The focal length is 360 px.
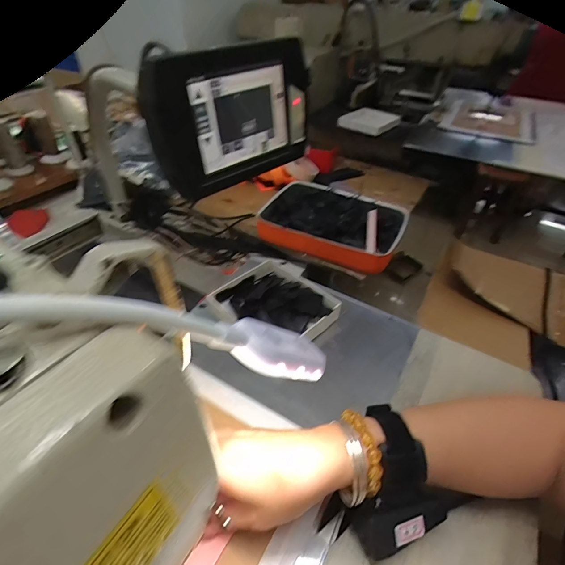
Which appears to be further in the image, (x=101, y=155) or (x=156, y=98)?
(x=101, y=155)

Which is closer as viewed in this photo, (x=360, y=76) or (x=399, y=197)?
(x=399, y=197)

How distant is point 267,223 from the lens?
0.68 metres

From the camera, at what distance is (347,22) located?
1.09 m

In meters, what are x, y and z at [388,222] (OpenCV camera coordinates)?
(0.219, -0.123, 0.735)

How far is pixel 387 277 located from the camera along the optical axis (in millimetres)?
1740

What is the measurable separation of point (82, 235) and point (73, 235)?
11mm

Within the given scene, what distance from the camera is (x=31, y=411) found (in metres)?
0.09

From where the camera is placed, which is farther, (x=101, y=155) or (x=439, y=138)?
(x=439, y=138)

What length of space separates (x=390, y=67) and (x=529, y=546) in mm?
1202

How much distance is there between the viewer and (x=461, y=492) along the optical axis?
296 mm

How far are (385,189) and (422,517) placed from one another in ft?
2.72

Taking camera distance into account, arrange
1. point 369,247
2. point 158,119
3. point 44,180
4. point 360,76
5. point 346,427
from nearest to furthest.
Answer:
point 346,427
point 158,119
point 369,247
point 44,180
point 360,76

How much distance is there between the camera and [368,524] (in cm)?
27.0

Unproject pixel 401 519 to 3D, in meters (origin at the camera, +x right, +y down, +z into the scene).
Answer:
(0.089, 0.177, 0.266)

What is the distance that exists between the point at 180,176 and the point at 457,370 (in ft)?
1.26

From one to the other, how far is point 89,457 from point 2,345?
0.04 meters

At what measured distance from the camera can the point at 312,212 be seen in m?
0.72

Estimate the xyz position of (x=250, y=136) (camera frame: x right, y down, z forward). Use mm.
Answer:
(-34, -155, 378)

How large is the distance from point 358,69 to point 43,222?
3.562 ft

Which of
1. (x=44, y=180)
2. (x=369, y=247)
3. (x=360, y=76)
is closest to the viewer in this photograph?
(x=369, y=247)

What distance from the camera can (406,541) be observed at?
0.869 feet

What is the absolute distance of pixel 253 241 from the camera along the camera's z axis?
0.73m
